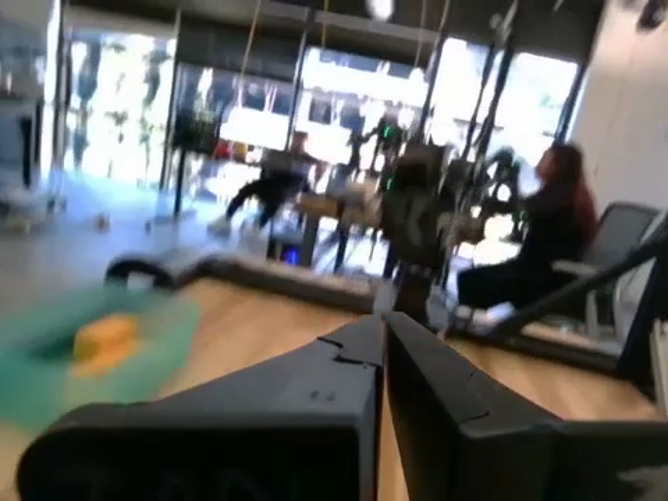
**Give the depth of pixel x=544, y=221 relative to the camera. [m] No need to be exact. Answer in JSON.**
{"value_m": 2.15}

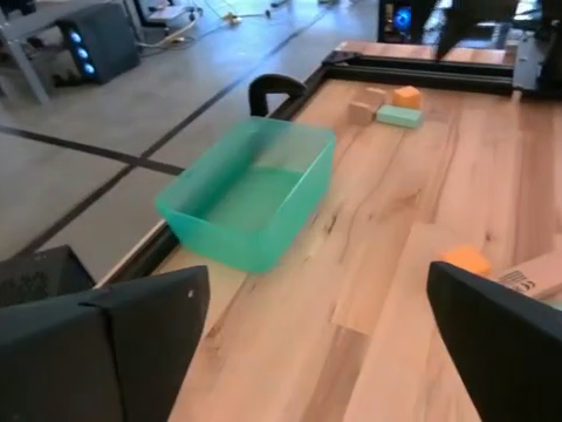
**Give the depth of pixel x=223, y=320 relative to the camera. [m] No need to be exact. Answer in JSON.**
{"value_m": 0.34}

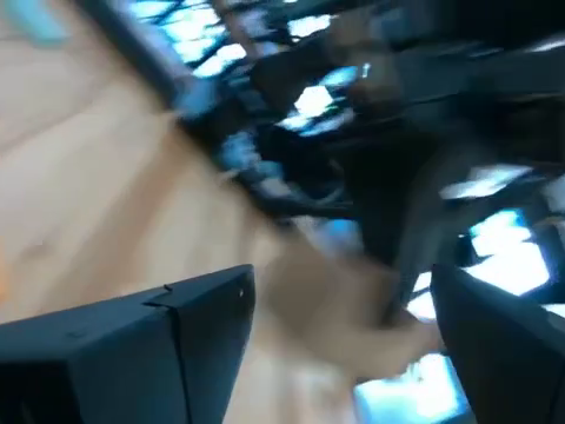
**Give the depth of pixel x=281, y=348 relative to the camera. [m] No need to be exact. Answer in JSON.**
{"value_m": 0.42}

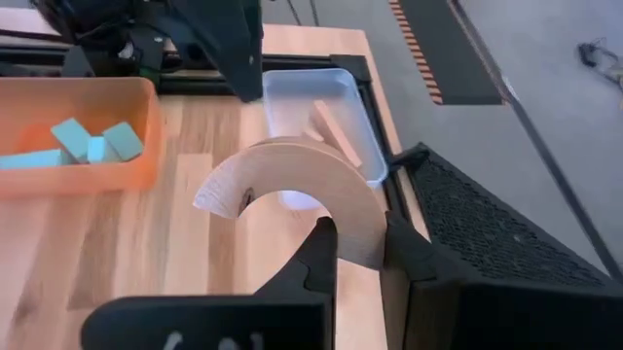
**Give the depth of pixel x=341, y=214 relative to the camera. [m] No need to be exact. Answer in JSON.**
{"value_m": 0.10}

